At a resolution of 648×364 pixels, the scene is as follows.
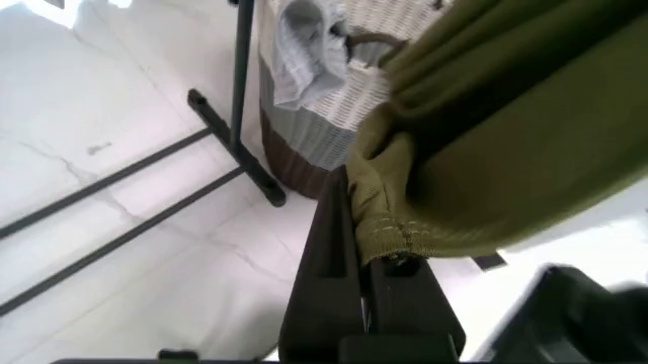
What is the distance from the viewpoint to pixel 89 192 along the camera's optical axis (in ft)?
2.415

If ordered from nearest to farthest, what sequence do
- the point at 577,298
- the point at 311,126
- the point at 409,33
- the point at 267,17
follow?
1. the point at 577,298
2. the point at 267,17
3. the point at 311,126
4. the point at 409,33

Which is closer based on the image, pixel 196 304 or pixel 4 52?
pixel 196 304

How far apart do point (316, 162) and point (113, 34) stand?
75.2 centimetres

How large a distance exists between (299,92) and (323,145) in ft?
0.706

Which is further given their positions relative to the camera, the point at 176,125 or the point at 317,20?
the point at 176,125

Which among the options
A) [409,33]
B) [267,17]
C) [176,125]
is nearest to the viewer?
[267,17]

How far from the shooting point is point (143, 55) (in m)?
0.945

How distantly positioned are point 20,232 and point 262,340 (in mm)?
553

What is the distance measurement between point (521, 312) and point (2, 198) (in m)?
0.982

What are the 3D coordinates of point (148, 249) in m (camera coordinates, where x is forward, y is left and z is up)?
(0.721, 0.390, -0.149)

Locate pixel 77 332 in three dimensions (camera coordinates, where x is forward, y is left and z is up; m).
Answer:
(0.625, 0.477, -0.291)

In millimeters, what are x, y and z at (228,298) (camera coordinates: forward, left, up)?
(723, 212, -259)

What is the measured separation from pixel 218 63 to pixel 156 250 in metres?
0.594

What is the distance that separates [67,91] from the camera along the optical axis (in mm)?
832

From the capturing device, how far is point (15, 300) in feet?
2.022

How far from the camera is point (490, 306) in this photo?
892mm

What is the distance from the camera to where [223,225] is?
79.1 cm

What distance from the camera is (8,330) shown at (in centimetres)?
59.9

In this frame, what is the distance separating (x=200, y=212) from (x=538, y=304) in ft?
2.256

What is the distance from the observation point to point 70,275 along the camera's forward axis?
660 millimetres

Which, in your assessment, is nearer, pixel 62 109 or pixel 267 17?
pixel 267 17

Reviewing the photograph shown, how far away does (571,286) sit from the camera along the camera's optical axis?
1.334 feet
